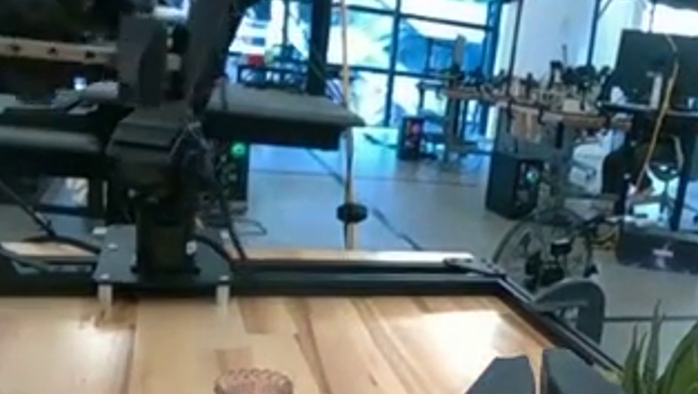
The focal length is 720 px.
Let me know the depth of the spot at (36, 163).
123.1 centimeters.

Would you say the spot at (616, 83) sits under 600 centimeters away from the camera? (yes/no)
Yes.

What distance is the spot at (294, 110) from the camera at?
131.3 centimeters.

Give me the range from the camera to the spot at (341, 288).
79.9 centimeters.

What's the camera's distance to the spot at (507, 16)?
546.1 centimeters.

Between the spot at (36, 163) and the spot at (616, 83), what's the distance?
410.6 centimeters.

